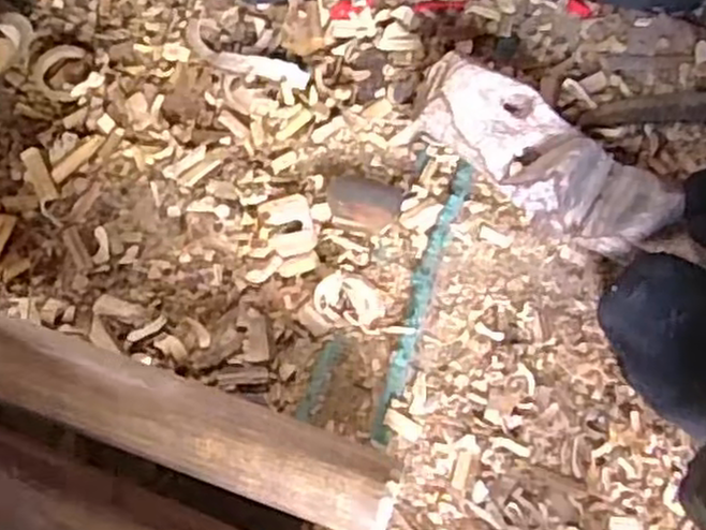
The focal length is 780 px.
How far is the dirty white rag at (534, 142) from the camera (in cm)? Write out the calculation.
Endpoints: (424, 80), (650, 236)
Real size: about 22.2 cm
Size in the image = sqrt((650 - 424)^2 + (236 - 80)^2) = 275 px
Distance from the camera = focal length * real size / size in the image = 780 * 22.2 / 275 = 63.0 cm
